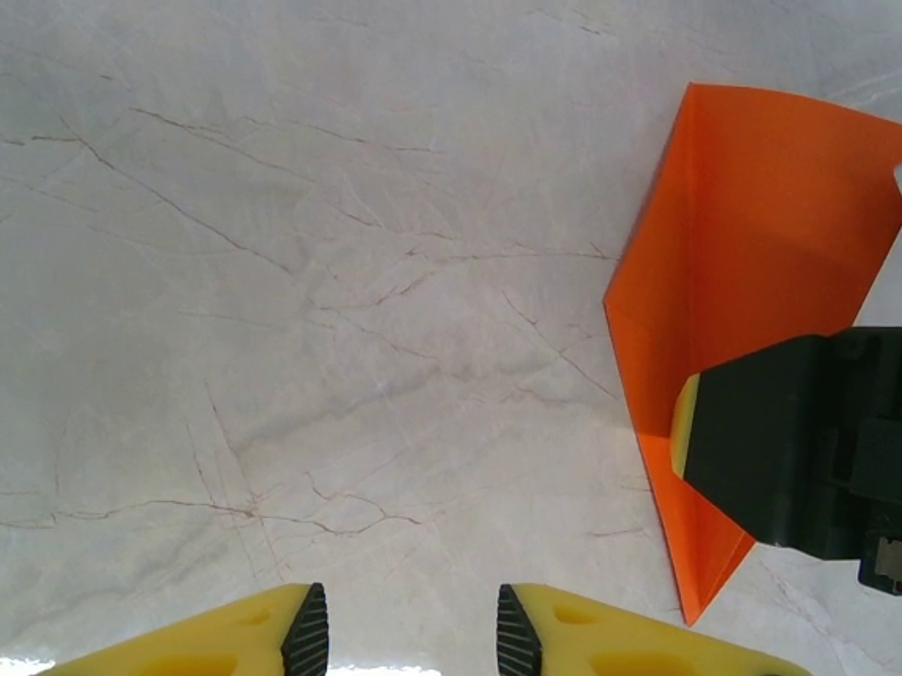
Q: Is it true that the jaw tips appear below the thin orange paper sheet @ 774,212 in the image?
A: Yes.
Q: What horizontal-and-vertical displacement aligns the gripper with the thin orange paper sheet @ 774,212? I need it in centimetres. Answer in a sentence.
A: Relative to where the gripper currently aims, the thin orange paper sheet @ 774,212 lies 13.1 cm right and 3.0 cm up.
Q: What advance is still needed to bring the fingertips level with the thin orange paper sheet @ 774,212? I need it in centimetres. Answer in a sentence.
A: The remaining forward travel before the fingers are even with the thin orange paper sheet @ 774,212 is 15.5 cm.
